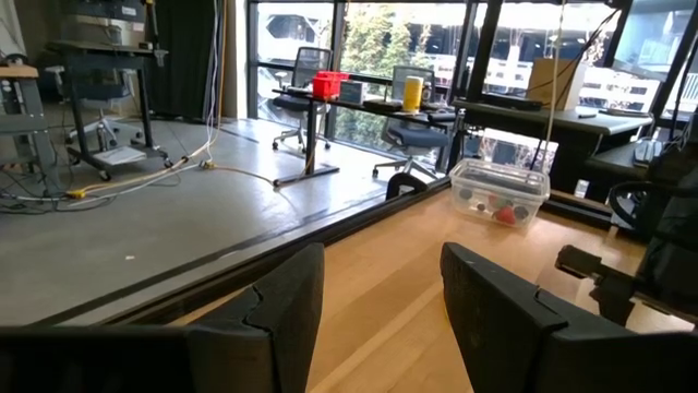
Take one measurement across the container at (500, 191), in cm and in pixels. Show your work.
Real span ≈ 14.4 cm
Edges: (452, 183), (540, 202)
Span in the image = √((540 - 452)² + (202 - 183)²) = 90 px
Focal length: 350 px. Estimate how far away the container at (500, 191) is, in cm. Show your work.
Depth = focal length · real span / span in the image = 350 · 14.4 / 90 = 56.0 cm
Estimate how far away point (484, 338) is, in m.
0.08
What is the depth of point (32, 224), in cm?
201.5
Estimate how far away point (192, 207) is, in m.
2.47
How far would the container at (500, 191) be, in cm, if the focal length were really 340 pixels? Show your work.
Depth = focal length · real span / span in the image = 340 · 14.4 / 90 = 54.4 cm
